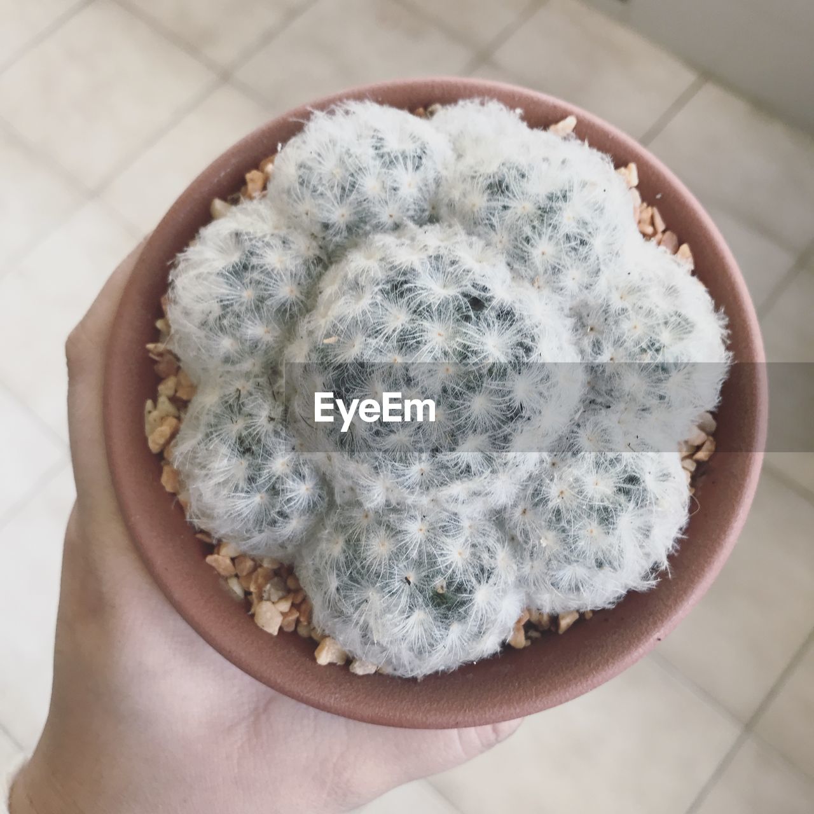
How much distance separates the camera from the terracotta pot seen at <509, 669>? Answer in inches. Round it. 10 in.
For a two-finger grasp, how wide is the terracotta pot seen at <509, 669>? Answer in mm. 135 mm.
